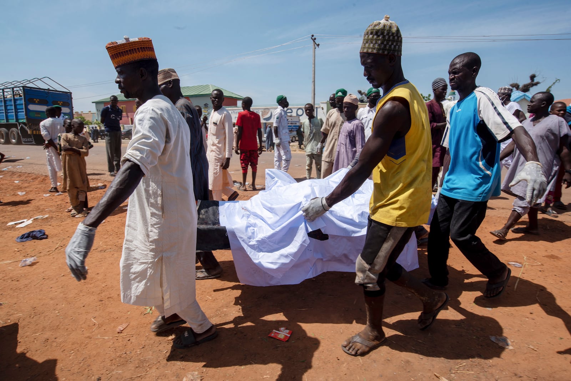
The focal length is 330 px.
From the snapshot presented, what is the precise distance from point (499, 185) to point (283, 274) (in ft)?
6.82

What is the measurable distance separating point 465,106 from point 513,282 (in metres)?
1.96

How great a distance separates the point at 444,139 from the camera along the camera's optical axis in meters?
3.41

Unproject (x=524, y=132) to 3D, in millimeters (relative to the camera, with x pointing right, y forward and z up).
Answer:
(1774, 2426, 433)

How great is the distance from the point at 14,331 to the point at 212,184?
3.47 metres

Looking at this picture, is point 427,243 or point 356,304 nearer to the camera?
point 356,304

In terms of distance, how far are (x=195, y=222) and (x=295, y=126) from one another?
2093cm

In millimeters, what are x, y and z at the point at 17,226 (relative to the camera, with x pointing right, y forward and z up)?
(-4484, 5477, -600)

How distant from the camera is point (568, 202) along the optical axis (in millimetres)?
6695

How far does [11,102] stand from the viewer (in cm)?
1953

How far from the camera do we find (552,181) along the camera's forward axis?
5023 mm

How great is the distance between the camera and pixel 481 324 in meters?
2.69

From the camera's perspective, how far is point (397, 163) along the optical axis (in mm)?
2074

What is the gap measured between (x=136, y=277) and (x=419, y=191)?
191 centimetres

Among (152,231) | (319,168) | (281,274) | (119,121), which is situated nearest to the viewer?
(152,231)

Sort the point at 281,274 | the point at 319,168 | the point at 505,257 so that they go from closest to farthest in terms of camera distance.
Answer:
the point at 281,274 → the point at 505,257 → the point at 319,168

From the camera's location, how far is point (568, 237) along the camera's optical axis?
4.71 metres

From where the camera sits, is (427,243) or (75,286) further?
(427,243)

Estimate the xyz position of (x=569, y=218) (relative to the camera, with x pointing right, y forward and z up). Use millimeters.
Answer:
(4838, 5582, -472)

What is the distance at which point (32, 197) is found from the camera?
7.34 metres

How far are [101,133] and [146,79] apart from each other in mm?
32316

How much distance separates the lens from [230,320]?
280cm

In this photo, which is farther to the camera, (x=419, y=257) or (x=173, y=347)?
(x=419, y=257)
